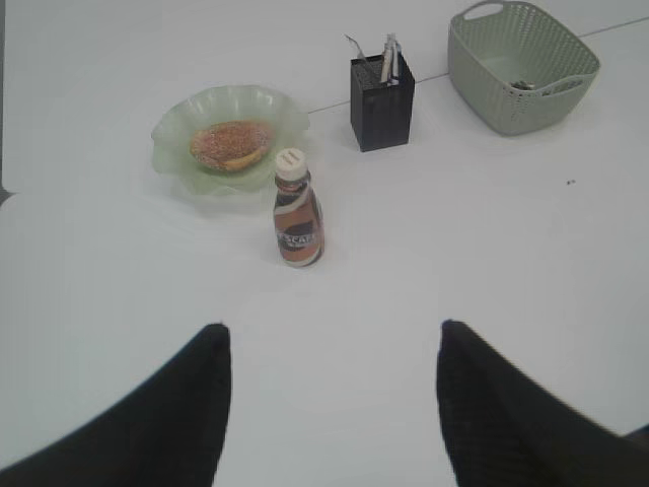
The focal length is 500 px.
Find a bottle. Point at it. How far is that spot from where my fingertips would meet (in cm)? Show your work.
Where the fingertips would meet: at (334, 357), depth ≈ 12.0 cm
Bottle: at (298, 217), depth ≈ 53.6 cm
Forward = object depth − fingertip depth = 53.6 − 12.0 = 41.6 cm
Right of the fingertips ≈ -3.1 cm
Down from the fingertips ≈ -4.1 cm
Total distance = √(forward² + right² + down²) = √(41.6² + (-3.1)² + (-4.1)²) = 41.9 cm
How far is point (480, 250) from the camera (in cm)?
61.5
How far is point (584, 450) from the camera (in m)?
0.068
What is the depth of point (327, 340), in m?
0.553
